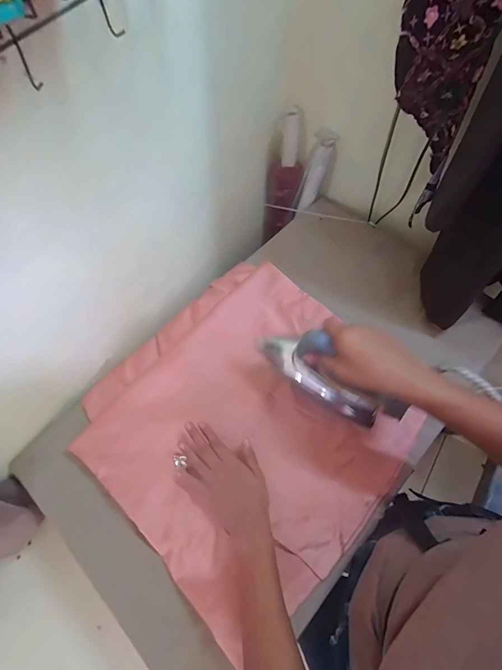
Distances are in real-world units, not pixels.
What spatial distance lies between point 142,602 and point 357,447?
1.223ft

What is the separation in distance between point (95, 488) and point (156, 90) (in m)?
0.58

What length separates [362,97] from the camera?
22.37 inches

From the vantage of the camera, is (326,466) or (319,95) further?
(319,95)

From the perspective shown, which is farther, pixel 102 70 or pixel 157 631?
pixel 157 631

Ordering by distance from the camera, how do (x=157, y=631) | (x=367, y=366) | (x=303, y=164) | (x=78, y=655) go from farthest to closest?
(x=303, y=164) > (x=78, y=655) > (x=157, y=631) > (x=367, y=366)

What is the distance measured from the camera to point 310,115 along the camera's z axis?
2.182ft

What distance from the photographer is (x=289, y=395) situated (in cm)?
54.4

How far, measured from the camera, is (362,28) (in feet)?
1.60

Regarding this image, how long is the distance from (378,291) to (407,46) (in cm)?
36.1

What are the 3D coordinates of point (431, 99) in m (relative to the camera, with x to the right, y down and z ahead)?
(0.256, -0.333, 0.465)

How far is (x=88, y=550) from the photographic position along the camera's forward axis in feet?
1.50

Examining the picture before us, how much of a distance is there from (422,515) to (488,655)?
0.17 m

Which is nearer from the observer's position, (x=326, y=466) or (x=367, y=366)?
(x=367, y=366)

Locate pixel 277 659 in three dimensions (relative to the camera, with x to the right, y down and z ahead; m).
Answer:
(0.025, 0.308, 0.297)

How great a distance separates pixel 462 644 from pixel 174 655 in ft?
1.15

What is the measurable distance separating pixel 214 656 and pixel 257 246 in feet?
2.70

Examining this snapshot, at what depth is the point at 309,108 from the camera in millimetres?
657

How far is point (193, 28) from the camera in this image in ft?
1.36

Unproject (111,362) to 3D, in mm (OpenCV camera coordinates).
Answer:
(-250, 51, 573)

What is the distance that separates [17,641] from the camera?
1.721ft

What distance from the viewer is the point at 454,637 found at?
0.26 meters

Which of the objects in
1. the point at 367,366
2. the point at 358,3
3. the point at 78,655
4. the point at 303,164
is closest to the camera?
the point at 367,366
